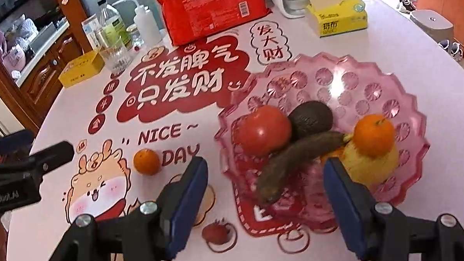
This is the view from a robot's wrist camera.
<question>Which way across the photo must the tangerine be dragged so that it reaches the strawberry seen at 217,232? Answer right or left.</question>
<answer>left</answer>
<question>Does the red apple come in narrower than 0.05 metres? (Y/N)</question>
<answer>N</answer>
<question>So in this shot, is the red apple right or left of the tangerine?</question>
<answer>left</answer>
